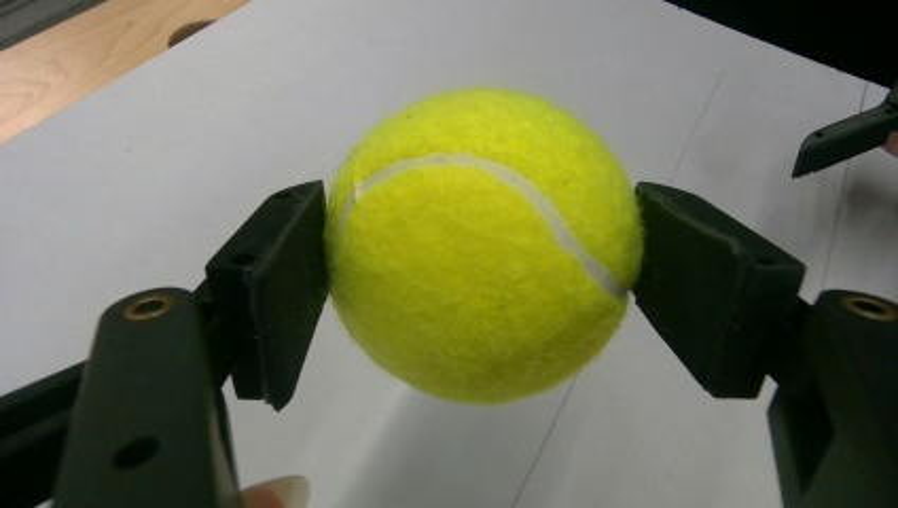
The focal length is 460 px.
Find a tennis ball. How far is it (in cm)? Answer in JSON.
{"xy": [483, 229], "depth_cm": 8.6}
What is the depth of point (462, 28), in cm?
32.8
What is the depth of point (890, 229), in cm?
27.0
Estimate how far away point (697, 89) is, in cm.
32.0
